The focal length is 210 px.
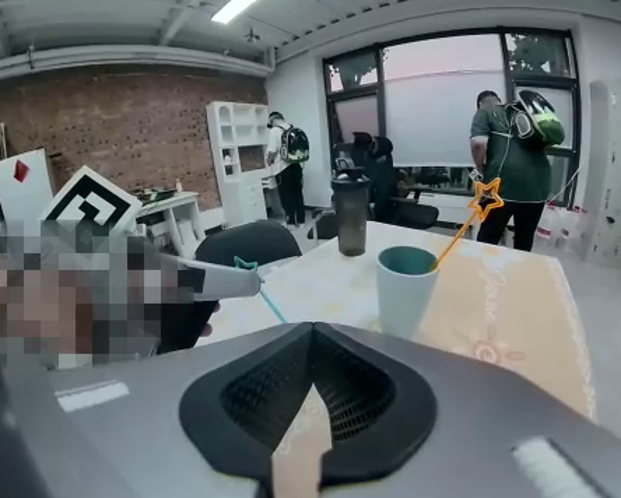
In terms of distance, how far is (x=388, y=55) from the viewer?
2.044 metres

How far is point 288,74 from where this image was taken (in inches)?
103.93

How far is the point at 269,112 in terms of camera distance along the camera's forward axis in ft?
10.203

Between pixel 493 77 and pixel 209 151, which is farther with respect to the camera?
pixel 209 151

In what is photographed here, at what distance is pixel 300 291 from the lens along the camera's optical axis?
1.371 feet

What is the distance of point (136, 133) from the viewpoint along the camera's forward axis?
188.3cm

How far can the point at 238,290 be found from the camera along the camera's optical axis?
0.632 ft

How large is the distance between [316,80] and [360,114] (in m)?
0.838

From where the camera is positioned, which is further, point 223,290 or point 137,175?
point 137,175

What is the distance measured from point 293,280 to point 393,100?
3.035 metres

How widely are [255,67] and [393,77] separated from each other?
2059 millimetres

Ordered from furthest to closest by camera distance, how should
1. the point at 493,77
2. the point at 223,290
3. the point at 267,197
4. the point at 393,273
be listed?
the point at 267,197, the point at 493,77, the point at 393,273, the point at 223,290

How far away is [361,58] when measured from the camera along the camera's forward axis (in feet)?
7.344

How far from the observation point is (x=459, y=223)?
7.652 feet

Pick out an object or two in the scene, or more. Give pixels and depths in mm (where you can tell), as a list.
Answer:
- cup (406,287): 230 mm
- orange star (483,195)

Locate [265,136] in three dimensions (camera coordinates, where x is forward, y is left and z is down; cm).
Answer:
(308.4, 76.0, -182.0)

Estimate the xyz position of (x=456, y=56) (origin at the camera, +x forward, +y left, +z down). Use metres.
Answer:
(1.595, -1.819, -2.288)

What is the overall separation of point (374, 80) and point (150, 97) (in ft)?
9.970
